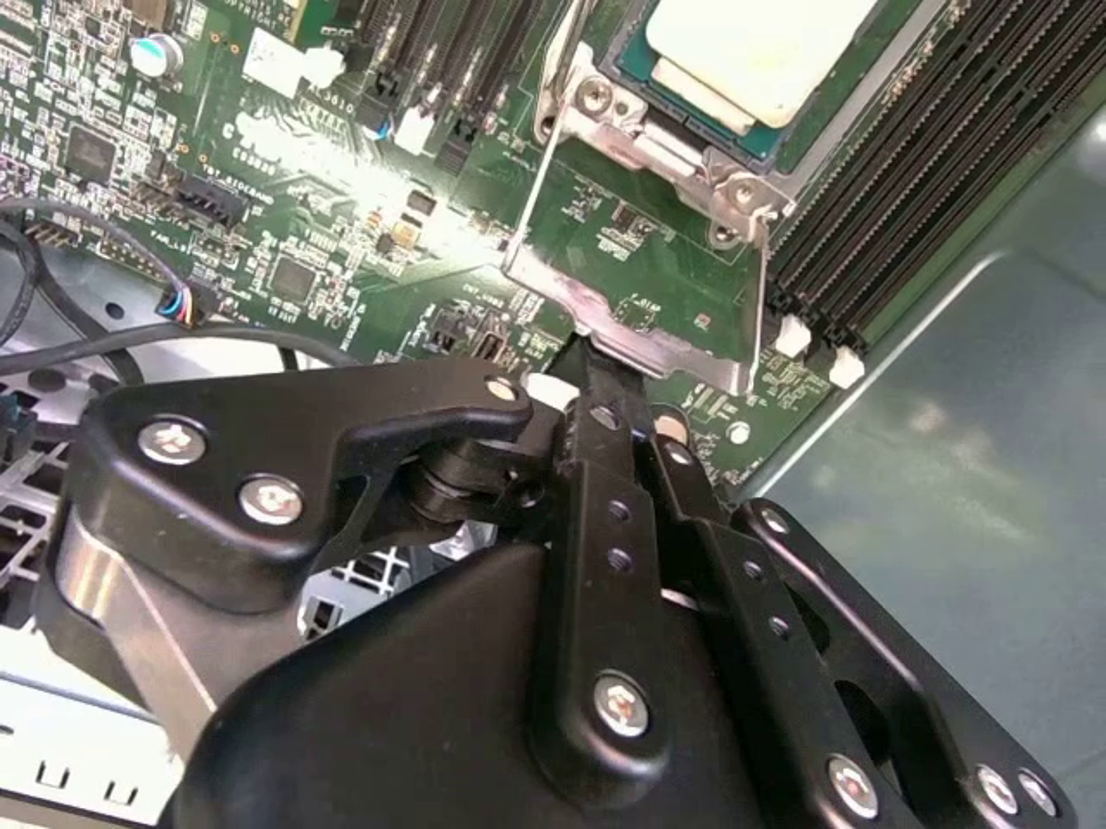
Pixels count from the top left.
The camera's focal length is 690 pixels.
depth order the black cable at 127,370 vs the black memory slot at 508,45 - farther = black cable
